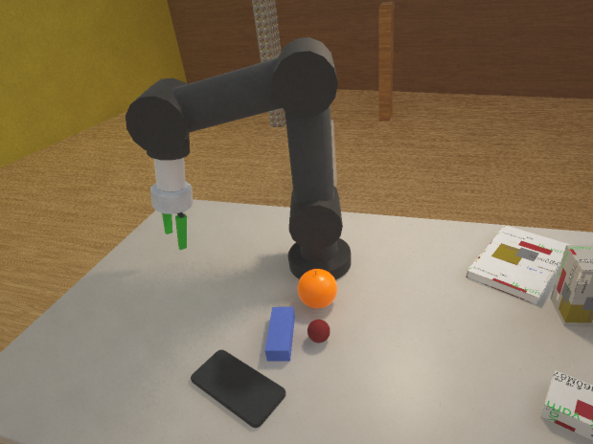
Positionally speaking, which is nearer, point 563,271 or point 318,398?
point 318,398

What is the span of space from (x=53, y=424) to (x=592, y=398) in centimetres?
78.7

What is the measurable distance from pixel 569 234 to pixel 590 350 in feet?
1.064

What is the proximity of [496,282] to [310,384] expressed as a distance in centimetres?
40.0

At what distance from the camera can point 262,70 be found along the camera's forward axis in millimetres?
673

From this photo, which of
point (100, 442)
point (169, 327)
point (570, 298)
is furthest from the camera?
point (169, 327)

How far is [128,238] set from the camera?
42.53 inches

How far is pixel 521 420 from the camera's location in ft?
1.906

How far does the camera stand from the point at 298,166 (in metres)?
0.751

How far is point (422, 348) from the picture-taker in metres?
0.698

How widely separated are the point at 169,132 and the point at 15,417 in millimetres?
521

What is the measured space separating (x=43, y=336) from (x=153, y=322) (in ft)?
0.711

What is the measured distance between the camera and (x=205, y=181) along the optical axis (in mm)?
2789

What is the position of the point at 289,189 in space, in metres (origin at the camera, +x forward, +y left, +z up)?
(2.565, 0.042, 0.197)

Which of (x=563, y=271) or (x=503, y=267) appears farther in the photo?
(x=503, y=267)

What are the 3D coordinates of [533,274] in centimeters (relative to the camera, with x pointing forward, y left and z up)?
(79.1, -44.5, -9.8)

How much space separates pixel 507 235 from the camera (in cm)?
89.5

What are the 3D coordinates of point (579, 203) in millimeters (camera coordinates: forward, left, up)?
(2123, -1425, 95)

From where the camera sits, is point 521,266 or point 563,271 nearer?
point 563,271

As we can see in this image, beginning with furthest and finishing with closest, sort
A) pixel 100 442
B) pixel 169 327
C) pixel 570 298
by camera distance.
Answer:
pixel 169 327 → pixel 570 298 → pixel 100 442

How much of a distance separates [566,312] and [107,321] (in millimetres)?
834

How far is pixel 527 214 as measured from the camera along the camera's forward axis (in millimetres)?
2088

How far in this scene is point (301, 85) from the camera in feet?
2.129
